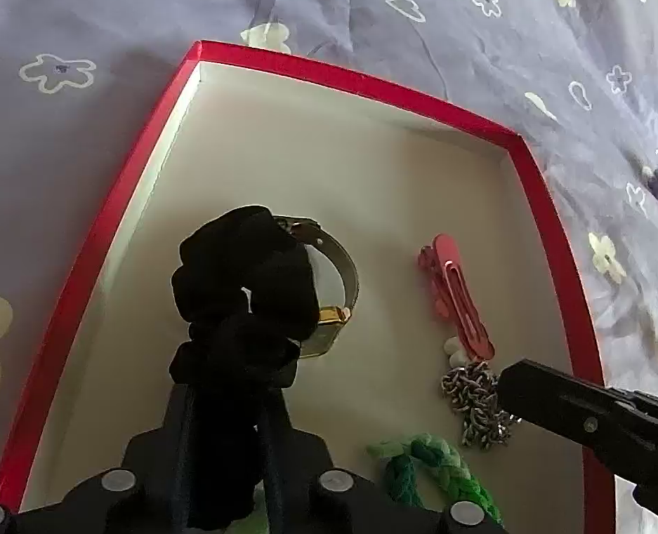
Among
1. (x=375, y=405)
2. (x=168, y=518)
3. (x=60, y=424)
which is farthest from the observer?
(x=375, y=405)

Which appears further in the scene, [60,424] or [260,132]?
[260,132]

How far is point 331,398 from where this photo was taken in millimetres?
148

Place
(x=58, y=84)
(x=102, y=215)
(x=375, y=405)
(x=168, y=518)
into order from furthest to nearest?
(x=58, y=84) > (x=375, y=405) > (x=102, y=215) > (x=168, y=518)

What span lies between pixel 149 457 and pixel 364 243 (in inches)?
5.35

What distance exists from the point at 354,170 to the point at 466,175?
3.03 inches

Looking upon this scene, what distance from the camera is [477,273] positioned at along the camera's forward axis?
0.207m

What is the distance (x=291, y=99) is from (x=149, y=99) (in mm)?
81

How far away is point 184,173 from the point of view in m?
0.185

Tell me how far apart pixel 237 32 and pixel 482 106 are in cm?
18.6

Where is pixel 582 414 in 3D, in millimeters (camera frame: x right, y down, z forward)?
(87, 45, 120)

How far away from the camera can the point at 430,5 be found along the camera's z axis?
34.7 cm

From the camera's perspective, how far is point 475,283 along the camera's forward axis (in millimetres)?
204

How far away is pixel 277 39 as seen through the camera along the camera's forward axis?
10.76 inches

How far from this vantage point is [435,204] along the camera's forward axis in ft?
0.740

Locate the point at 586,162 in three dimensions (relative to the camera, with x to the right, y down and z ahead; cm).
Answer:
(23.3, -9.1, 32.8)

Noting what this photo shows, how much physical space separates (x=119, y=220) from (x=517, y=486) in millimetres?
187

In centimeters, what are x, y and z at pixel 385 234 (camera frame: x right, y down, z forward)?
(2.7, -1.5, 20.2)

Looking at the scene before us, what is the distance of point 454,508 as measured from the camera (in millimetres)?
71

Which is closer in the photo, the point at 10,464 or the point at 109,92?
the point at 10,464

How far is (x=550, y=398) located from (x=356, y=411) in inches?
2.77

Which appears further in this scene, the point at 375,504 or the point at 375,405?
the point at 375,405

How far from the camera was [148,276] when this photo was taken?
15.1 cm
